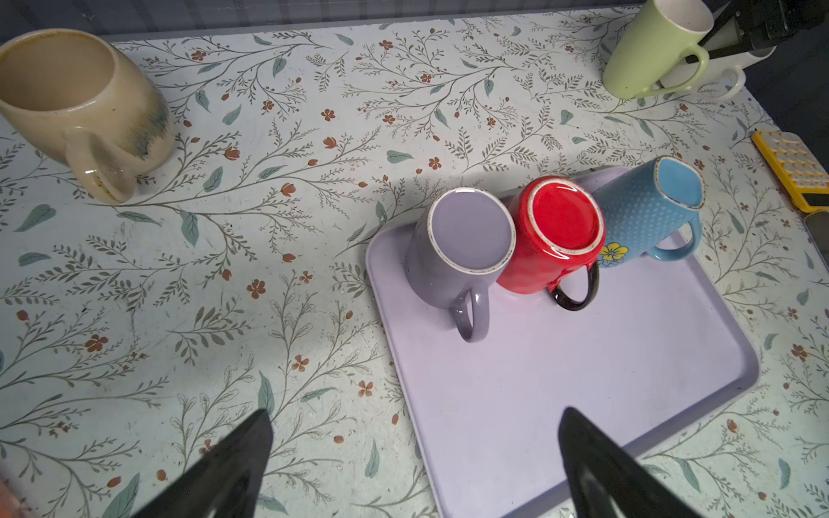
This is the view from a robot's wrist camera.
Should the gripper translate right or left in the image frame to increase separation from the blue mug at (652, 200)?
Answer: left
Is the straight-line separation between the tray at (652, 357) and the gripper's fingertips more than 60 centimetres?
Answer: Nope
Which direction in the image, down or up, should the tray at (652, 357) be moved toward the blue mug at (652, 200)?
Answer: up
